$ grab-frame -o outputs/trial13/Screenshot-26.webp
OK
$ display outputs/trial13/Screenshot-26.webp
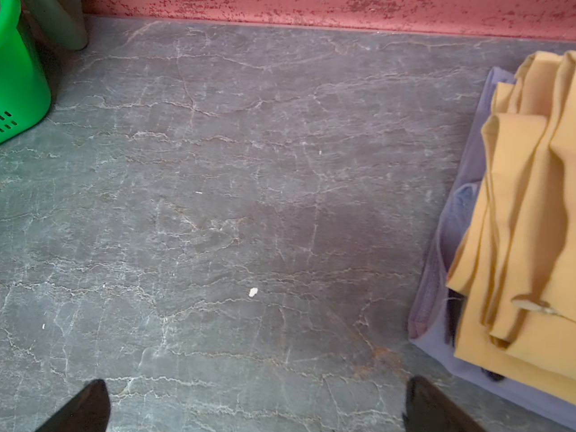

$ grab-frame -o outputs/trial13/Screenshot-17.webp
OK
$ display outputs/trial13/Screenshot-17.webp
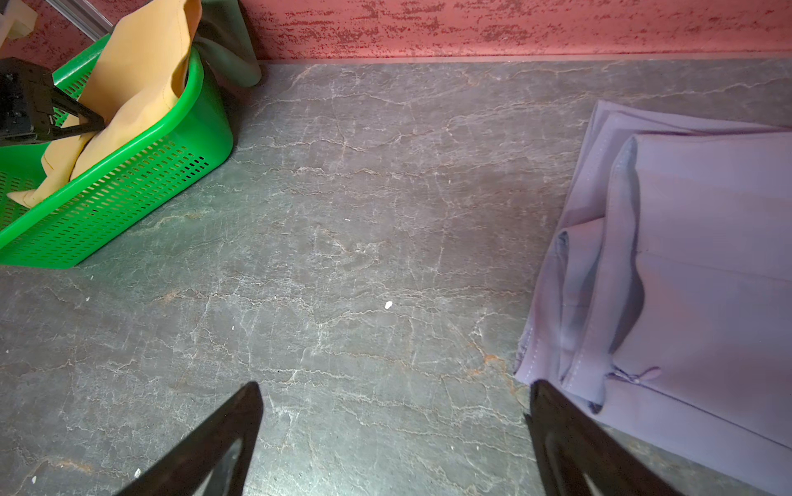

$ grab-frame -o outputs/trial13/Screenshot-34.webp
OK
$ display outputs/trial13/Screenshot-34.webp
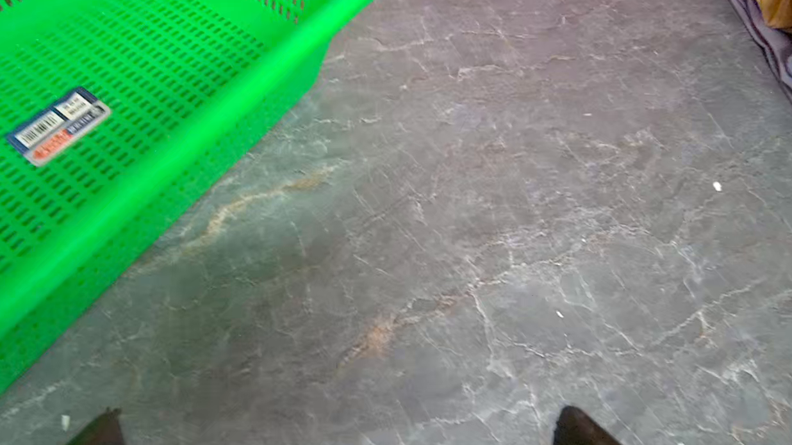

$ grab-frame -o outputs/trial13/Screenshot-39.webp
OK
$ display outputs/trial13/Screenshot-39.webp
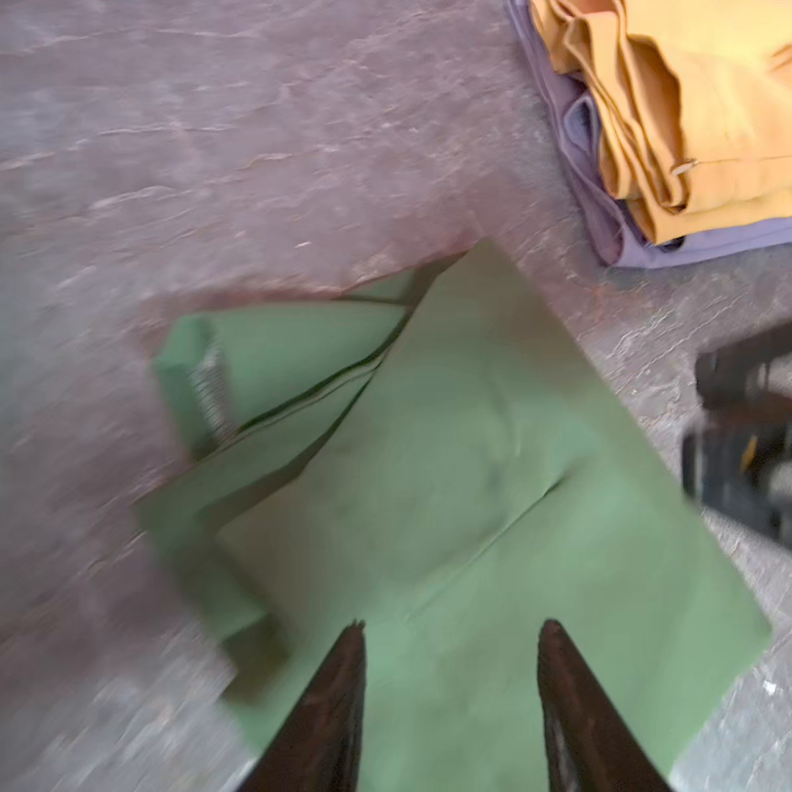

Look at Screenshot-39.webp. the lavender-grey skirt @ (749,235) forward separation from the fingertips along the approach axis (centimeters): 26.4
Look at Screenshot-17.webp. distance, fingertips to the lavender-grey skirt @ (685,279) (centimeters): 20.0
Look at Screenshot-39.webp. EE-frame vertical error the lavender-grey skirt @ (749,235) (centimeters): up 3.9
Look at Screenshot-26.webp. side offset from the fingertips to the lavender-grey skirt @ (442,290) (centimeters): right 12.0
